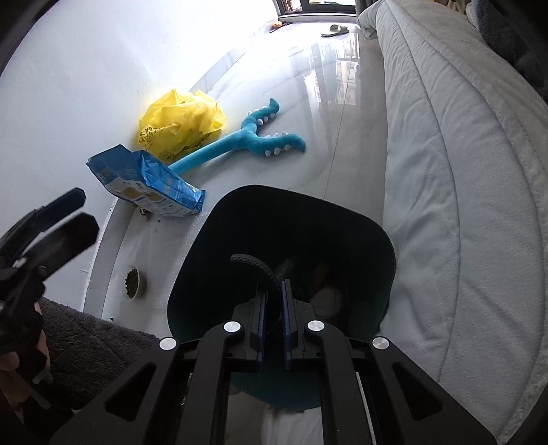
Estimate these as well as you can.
- depth of the blue printed pouch at 151,181 (cm): 41.9
- depth to the yellow plastic bag at 182,120 (cm): 61.4
- the bed at 445,171 range from camera (cm): 11.3
